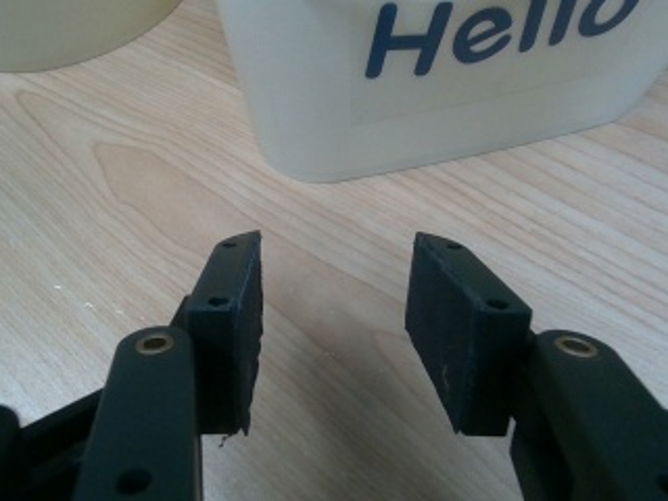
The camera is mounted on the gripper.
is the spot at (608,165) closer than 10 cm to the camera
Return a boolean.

false

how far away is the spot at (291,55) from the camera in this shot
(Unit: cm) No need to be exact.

11 cm or so.

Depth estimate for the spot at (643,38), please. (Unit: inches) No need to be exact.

Its depth is about 5 in.

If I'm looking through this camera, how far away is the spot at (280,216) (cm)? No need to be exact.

Roughly 15 cm.

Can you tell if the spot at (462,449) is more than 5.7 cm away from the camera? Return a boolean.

true

